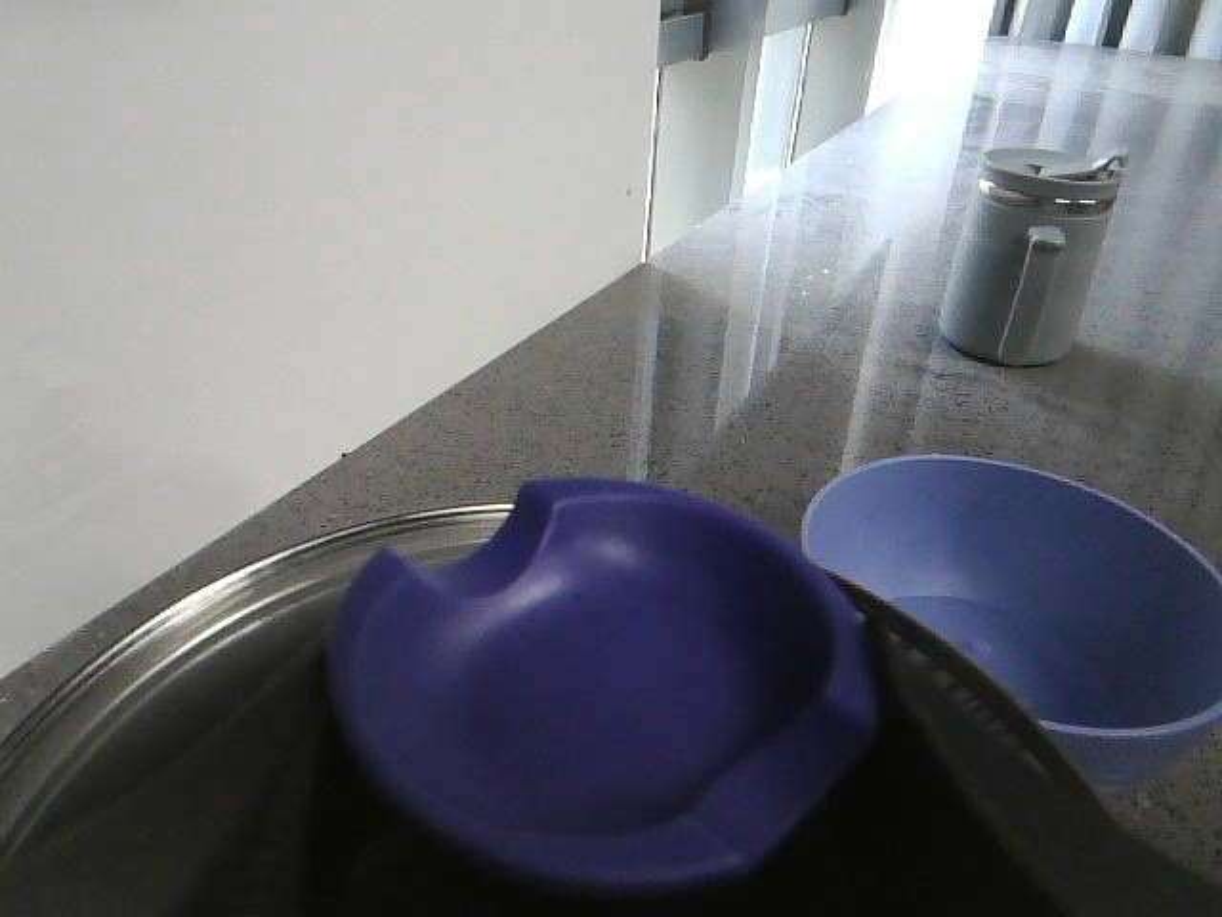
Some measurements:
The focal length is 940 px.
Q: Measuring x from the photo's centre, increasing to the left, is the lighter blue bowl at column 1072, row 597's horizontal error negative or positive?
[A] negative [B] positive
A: [A]
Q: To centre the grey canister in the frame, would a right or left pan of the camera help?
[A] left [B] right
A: [B]
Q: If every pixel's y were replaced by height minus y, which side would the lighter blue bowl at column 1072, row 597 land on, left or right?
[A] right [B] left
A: [A]
